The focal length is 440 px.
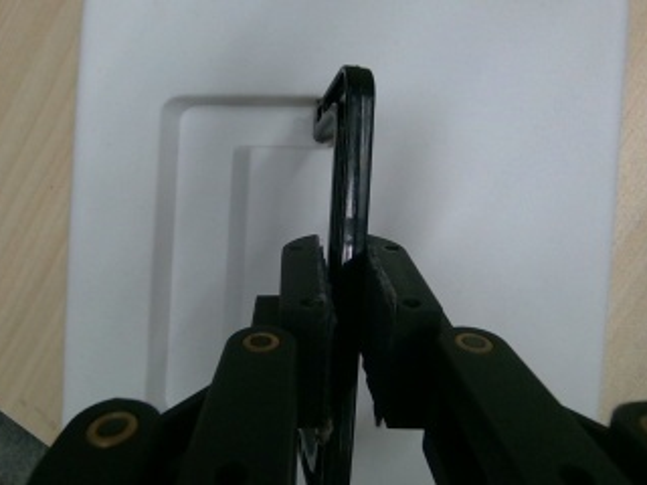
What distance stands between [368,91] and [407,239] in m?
0.06

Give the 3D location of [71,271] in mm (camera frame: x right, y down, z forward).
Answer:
(-88, 10, 149)

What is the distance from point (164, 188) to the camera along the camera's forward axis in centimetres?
14.7

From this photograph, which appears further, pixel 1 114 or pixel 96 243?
pixel 1 114

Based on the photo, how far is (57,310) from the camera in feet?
0.58

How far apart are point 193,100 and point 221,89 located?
11mm

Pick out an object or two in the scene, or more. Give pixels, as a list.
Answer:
- black handle [350,160]

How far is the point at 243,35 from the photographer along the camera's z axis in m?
0.14

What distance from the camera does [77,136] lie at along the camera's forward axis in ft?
0.48

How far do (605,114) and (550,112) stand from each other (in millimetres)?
15

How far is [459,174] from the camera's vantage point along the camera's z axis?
137mm

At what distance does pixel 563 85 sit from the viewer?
13.3cm

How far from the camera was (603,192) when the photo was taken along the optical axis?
13.3cm

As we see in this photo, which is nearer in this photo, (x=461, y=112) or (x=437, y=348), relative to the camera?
(x=437, y=348)

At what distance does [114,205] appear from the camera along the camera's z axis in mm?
147

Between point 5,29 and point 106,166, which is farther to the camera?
point 5,29

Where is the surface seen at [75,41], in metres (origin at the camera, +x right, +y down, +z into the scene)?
(-0.102, -0.083, 0.174)

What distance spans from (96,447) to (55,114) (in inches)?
6.63
